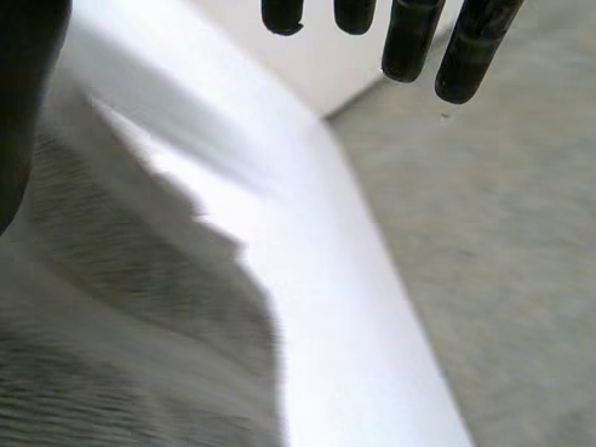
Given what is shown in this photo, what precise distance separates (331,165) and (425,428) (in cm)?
40.1

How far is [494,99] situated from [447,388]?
1.381 feet

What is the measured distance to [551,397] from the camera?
571 mm

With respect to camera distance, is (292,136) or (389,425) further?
(292,136)

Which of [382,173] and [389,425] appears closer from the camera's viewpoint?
[389,425]

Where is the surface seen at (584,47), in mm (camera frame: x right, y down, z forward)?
(397, -245, 677)

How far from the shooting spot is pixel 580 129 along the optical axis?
646mm

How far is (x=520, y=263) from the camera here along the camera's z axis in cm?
63.6

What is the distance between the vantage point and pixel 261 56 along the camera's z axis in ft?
2.379

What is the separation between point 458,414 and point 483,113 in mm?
428

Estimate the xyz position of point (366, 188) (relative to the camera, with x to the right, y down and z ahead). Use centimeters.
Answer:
(11.3, -5.9, 80.8)

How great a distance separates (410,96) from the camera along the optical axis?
0.823m

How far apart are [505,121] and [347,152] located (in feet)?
0.859

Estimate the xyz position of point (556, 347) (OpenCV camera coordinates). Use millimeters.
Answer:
(300, 143, 584)

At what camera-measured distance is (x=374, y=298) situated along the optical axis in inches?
24.11

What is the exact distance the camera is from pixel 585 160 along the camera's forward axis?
0.629 meters

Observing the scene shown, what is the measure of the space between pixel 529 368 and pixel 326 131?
48.3cm

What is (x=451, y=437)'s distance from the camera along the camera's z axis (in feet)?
1.836

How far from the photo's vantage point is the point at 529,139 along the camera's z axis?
26.77 inches

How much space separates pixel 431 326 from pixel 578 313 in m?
0.174

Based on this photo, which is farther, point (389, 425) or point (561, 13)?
point (561, 13)
